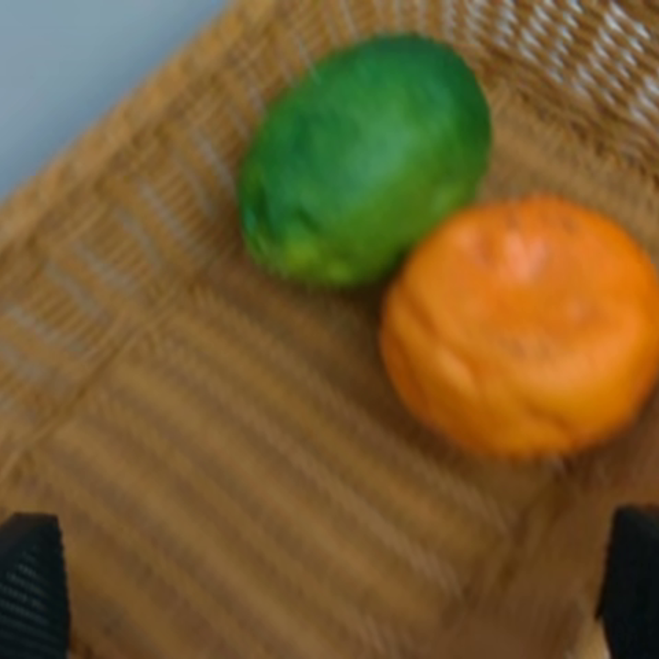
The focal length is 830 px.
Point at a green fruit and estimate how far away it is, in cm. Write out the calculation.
Position in the image: (363, 158)
Edge pixels: (252, 254), (468, 65)
Size in the image = √((468 - 252)² + (254 - 65)²) = 287 px
Real size ≈ 7.9 cm
Distance = focal length · real size / size in the image = 830 · 7.9 / 287 = 22.8 cm
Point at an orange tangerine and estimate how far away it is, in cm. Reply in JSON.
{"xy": [525, 324], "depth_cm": 20.2}
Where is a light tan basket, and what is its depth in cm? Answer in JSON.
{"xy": [202, 453], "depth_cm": 24.8}
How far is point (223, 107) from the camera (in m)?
0.250
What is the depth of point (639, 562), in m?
0.109
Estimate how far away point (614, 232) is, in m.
0.215
